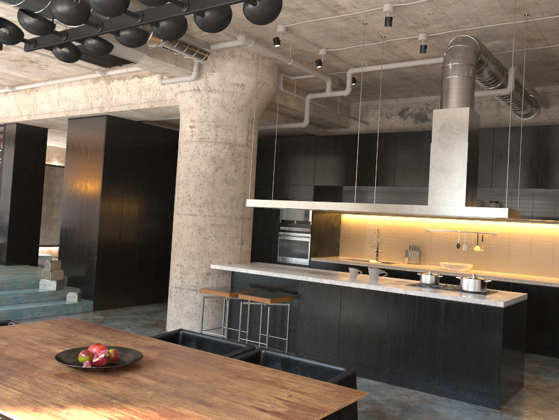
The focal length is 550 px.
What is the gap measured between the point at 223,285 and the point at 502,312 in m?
3.48

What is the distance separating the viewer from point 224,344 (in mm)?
3707

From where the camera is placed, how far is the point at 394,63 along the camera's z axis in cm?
725

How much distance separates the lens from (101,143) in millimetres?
8529

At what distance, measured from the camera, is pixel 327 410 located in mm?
2371

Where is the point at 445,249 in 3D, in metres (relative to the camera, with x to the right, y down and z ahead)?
(2.71, 0.64, 9.00)

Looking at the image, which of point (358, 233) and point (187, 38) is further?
point (358, 233)

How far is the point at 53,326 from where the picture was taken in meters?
3.72

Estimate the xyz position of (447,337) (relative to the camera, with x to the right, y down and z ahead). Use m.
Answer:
(1.57, 1.19, 5.16)

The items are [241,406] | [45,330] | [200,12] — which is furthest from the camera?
[45,330]

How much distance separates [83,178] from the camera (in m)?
8.75

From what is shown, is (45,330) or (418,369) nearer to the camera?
(45,330)

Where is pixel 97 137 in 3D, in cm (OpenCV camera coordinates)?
(-284, -113, 859)

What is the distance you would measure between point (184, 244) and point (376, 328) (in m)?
2.81

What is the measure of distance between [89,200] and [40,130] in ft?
8.47

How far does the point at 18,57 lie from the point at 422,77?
19.3 feet

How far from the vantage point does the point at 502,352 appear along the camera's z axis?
4918 mm

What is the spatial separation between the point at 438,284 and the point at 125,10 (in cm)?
443

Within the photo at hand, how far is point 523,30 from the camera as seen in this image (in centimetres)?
601

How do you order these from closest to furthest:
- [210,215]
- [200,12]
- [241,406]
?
[241,406] < [200,12] < [210,215]

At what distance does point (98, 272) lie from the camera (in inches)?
334

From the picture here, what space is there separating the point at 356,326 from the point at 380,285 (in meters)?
0.50

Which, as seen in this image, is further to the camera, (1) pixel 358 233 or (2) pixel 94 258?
(1) pixel 358 233
